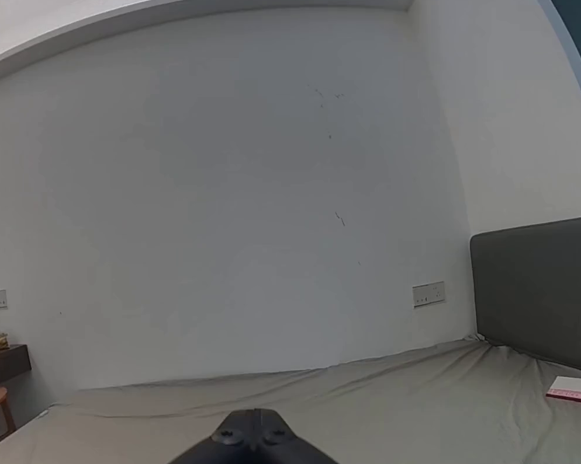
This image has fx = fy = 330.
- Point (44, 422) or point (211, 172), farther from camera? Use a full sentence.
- Between point (211, 172) and point (44, 422), the one that lies farther from the camera is point (211, 172).
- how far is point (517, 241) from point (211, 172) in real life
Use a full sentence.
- The vector from point (211, 172) to point (517, 241) has a length of 1.33 m.
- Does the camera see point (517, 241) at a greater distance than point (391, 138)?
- No
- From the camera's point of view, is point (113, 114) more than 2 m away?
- No
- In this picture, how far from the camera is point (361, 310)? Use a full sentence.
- Point (361, 310) appears at a camera distance of 1.45 m.
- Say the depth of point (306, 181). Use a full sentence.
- The camera is separated from point (306, 181) by 1.49 m.
